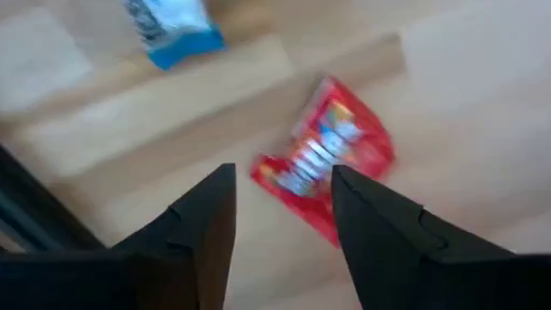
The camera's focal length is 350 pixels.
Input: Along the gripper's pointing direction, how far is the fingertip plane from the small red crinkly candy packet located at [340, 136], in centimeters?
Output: 5.9
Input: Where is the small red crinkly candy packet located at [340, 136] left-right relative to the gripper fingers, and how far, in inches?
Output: right by 1.2
